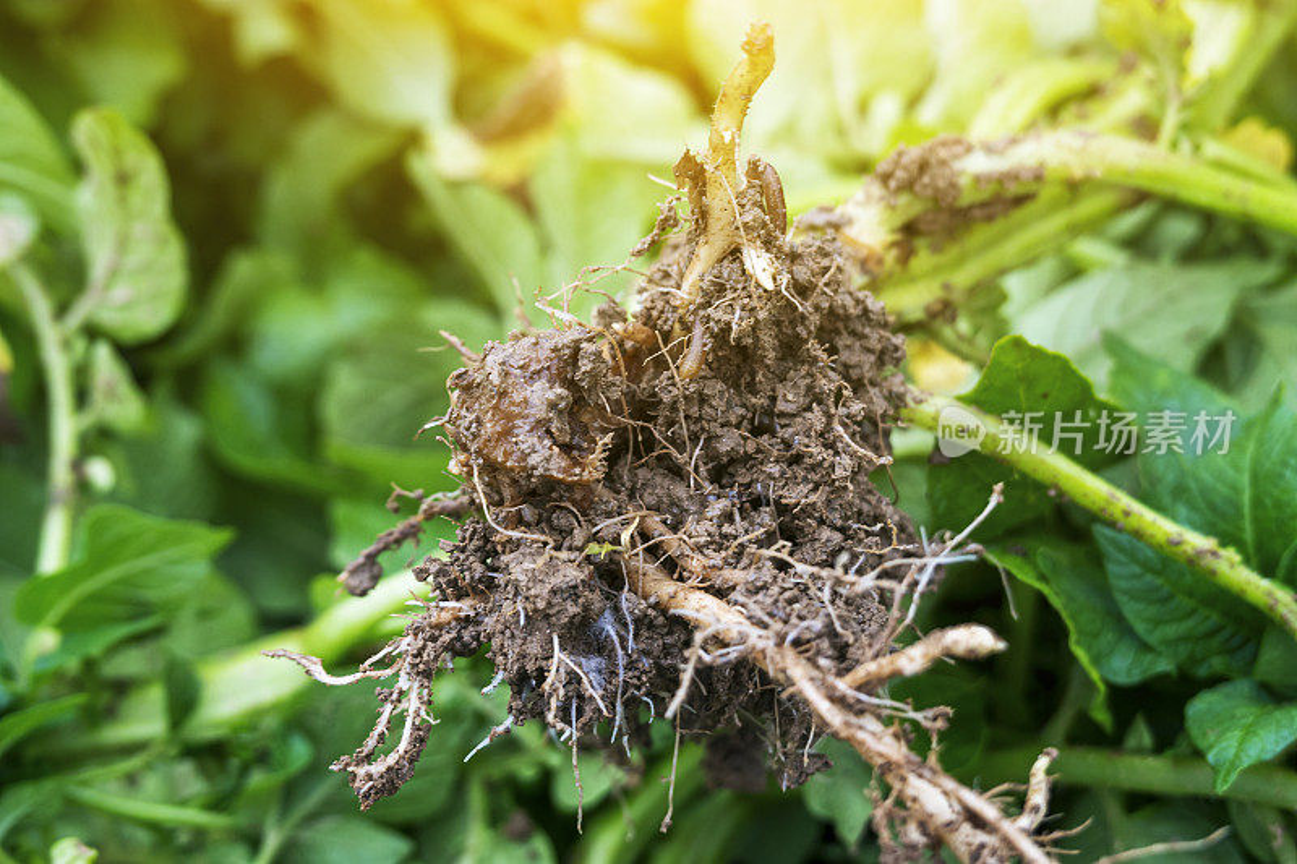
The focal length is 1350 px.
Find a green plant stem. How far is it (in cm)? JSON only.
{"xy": [250, 675], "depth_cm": 35.7}
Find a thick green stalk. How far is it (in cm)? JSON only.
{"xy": [57, 422], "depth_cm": 40.3}
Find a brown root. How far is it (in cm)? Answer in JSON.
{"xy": [694, 527], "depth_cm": 25.7}
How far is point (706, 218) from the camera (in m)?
0.263
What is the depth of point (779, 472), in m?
0.263
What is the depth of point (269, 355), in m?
0.469
